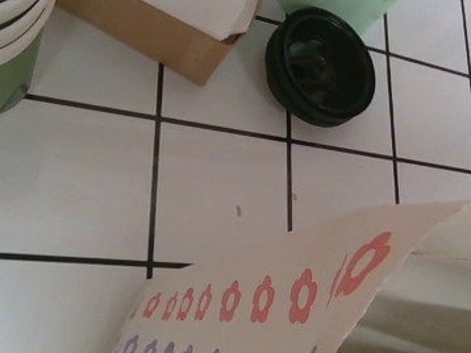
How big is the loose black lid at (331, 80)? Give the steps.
Actual size ≈ 8.9 cm
Endpoints: (276, 31), (365, 109)
Apparent size = √((365 - 276)² + (109 - 31)²) = 118 px
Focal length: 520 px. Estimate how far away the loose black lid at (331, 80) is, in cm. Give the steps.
Distance from the camera = focal length × actual size / apparent size = 520 × 8.9 / 118 = 39.2 cm
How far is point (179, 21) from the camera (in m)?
0.319
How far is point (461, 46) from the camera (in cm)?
51.3
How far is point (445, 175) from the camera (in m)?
0.464
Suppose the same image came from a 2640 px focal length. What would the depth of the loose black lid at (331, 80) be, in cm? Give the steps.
Distance from the camera = focal length × actual size / apparent size = 2640 × 8.9 / 118 = 199.1 cm
